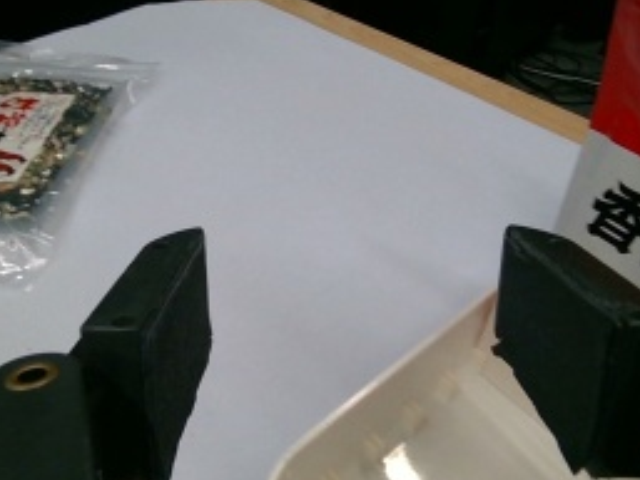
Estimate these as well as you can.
What's the distance to the surface at column 621, row 329 from the camera position? (Unit: mm) Roughly is fine.
=> 69 mm
How far does the surface at column 210, row 33 lie from the point of view of this shot? (Unit: mm) Roughly is fine.
=> 571 mm
What's the camera depth reading for the surface at column 514, row 28? (Unit: mm) Roughly is fine.
=> 1717 mm
